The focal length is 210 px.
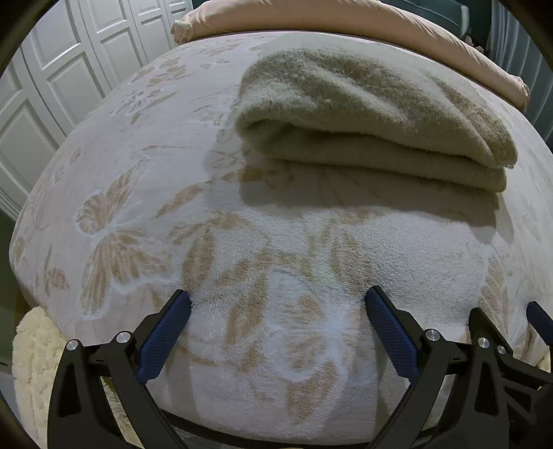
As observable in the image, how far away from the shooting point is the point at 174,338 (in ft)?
0.275

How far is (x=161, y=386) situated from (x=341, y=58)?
0.229m

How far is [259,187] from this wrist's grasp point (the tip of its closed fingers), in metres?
0.064

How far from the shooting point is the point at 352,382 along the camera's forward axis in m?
0.082

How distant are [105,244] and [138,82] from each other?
1.373 feet

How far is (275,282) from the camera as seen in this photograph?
10.5cm

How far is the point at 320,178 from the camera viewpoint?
0.446 ft

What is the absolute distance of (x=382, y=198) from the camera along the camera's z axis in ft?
0.417

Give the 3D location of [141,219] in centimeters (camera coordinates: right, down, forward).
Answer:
(-9.4, -0.8, 12.6)

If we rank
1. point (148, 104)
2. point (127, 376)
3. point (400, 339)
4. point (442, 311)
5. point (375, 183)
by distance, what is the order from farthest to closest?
1. point (148, 104)
2. point (375, 183)
3. point (442, 311)
4. point (400, 339)
5. point (127, 376)

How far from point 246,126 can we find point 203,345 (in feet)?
0.405

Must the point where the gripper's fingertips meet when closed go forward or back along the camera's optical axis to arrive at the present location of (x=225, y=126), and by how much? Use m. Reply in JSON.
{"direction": "forward", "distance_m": 0.042}

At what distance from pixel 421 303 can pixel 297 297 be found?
7.1 centimetres

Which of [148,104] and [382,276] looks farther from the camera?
[148,104]

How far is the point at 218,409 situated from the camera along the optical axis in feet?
0.255

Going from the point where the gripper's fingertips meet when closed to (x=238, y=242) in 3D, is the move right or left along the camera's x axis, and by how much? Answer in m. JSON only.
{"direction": "left", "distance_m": 0.022}

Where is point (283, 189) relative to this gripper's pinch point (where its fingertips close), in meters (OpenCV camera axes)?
(0.004, -0.061, 0.002)

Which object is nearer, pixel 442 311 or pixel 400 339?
pixel 400 339

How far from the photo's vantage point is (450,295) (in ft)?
0.309

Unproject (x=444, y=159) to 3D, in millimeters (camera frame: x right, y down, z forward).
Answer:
(124, -54, 117)

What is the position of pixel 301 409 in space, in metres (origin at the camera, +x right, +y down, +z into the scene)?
(0.012, 0.087, 0.078)

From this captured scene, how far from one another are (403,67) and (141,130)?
0.266 meters

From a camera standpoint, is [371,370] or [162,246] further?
[162,246]

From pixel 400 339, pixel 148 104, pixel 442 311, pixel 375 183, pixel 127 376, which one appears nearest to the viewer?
pixel 127 376

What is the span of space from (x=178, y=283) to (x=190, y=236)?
29 millimetres

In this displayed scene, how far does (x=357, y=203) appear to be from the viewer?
0.412 ft

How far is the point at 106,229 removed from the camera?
4.90 inches
